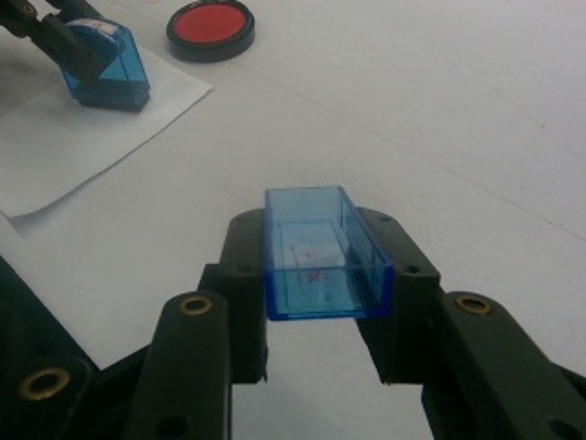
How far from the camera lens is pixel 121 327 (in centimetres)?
18.4

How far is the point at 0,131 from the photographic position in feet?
0.845

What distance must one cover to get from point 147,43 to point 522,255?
0.302 m

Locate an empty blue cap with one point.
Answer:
[325,252]

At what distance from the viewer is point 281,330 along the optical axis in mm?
183

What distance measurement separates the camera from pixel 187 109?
26.8 centimetres

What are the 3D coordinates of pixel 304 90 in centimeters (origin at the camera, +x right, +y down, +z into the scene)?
(0.8, -9.0, 27.8)

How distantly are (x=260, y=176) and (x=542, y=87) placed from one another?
20.5 centimetres

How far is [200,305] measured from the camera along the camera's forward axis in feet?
0.239

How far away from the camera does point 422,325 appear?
0.076 metres

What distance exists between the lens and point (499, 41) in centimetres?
30.9

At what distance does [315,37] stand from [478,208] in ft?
0.607

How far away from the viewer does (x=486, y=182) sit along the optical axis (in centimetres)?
23.2

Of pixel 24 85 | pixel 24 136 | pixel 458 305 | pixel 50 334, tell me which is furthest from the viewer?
pixel 24 85

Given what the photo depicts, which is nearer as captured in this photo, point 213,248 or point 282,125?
point 213,248

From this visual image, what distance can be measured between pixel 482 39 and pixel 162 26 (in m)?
0.256

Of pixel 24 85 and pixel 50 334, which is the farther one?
pixel 24 85

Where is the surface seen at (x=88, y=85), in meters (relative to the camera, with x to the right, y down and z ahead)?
(-0.135, -0.089, 0.255)
